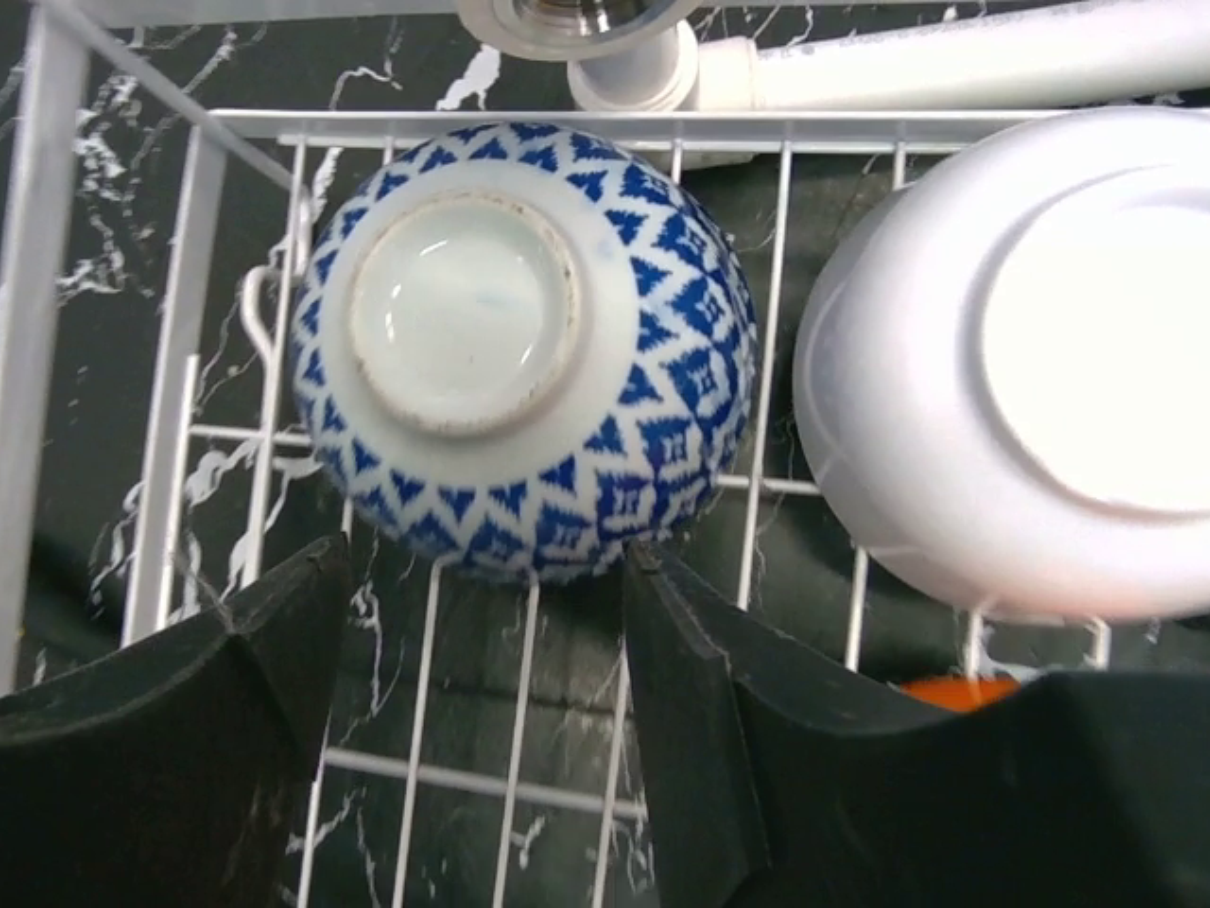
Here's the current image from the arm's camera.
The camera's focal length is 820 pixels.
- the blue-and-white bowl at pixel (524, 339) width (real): 10 centimeters
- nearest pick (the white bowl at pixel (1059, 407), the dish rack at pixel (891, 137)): the white bowl
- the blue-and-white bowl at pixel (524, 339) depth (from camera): 16 centimeters
